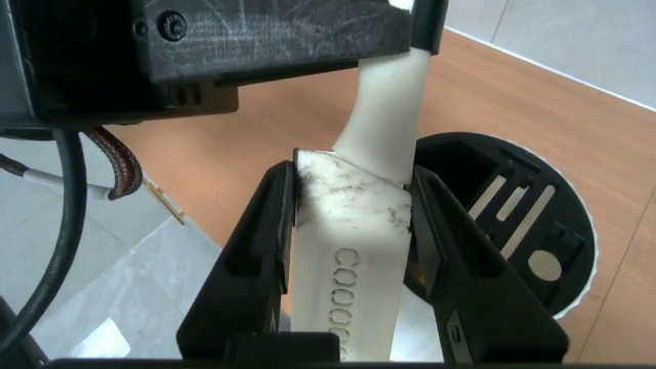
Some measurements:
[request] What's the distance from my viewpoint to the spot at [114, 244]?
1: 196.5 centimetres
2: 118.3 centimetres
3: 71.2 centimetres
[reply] 2
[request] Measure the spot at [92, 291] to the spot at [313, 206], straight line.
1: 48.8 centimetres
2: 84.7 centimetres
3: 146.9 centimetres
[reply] 3
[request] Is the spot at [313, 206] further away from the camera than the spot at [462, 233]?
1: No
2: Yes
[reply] 2
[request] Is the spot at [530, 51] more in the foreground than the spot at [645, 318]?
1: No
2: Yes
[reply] 1
